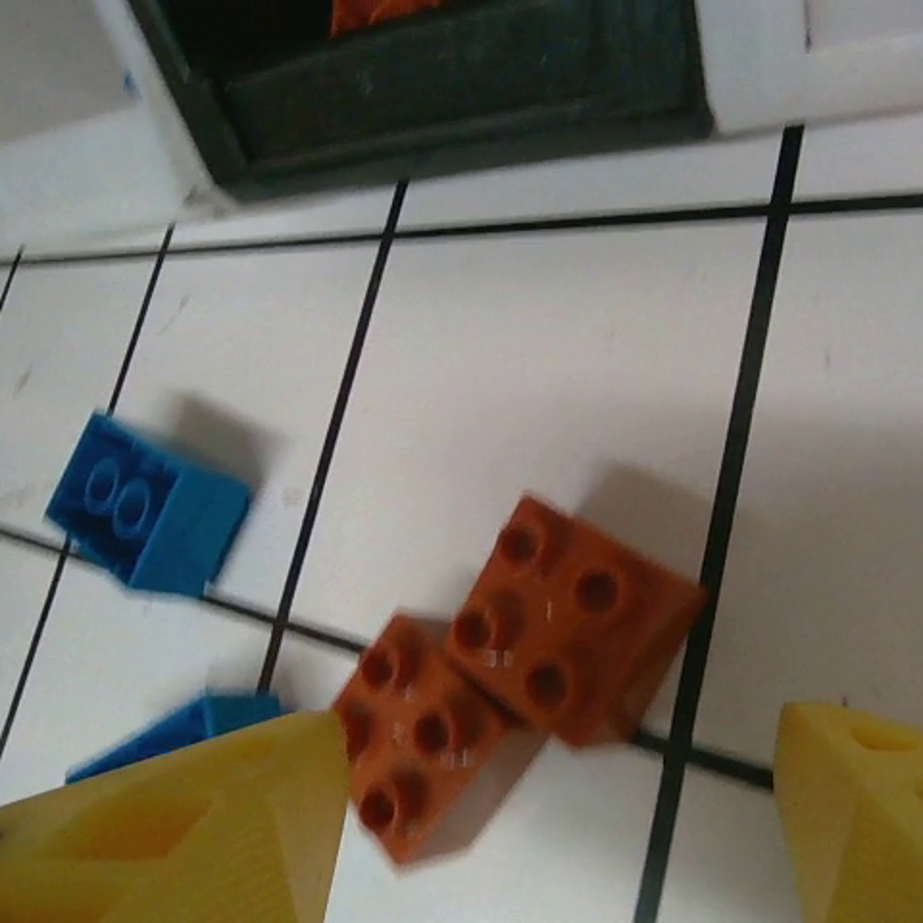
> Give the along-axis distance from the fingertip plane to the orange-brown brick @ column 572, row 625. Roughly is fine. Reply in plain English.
The orange-brown brick @ column 572, row 625 is 3 centimetres ahead.
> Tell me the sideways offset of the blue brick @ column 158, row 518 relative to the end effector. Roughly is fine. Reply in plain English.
It's 9 centimetres to the left.
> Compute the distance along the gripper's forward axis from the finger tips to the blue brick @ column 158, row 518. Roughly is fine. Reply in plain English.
9 centimetres in the pointing direction.
